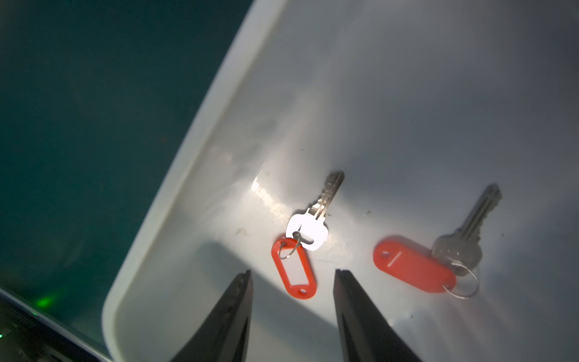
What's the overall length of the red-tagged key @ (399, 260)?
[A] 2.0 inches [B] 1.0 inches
[A] 2.0 inches
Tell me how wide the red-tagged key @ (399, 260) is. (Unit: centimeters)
2.0 centimeters
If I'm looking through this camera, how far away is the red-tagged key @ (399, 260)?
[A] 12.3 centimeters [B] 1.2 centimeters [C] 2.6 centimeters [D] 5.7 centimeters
[A] 12.3 centimeters
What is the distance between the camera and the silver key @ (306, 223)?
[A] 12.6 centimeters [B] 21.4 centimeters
[A] 12.6 centimeters
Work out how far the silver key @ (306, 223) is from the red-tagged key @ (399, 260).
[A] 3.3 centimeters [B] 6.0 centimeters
[B] 6.0 centimeters
